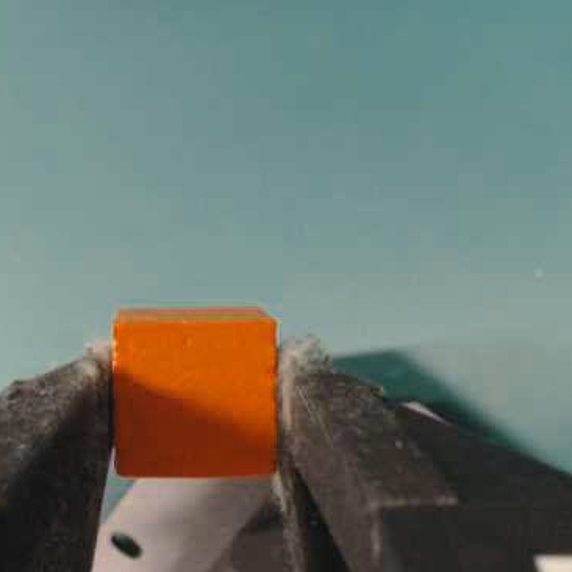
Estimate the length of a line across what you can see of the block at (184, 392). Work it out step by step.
True size ≈ 2.2 cm
Edge pixels: (114, 392), (275, 392)
Apparent size = 275 − 114 = 161 px
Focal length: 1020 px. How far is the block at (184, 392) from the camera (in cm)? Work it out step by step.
Distance from the camera = focal length × true size / apparent size = 1020 × 2.2 / 161 = 13.9 cm
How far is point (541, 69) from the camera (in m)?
0.344
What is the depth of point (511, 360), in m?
0.357
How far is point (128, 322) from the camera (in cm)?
14.1
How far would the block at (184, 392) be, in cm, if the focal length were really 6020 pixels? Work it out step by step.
Distance from the camera = focal length × true size / apparent size = 6020 × 2.2 / 161 = 82.3 cm
